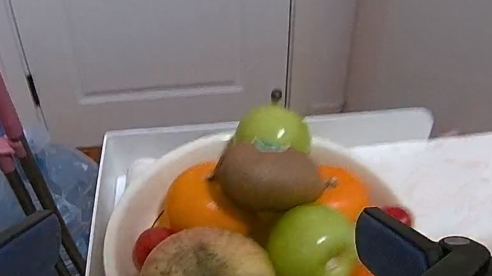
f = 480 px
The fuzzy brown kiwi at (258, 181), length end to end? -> Probably 0.062 m.
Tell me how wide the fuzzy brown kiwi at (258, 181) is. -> I'd say 0.033 m.
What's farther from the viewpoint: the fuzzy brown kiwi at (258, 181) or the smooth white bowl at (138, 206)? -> Farther: the smooth white bowl
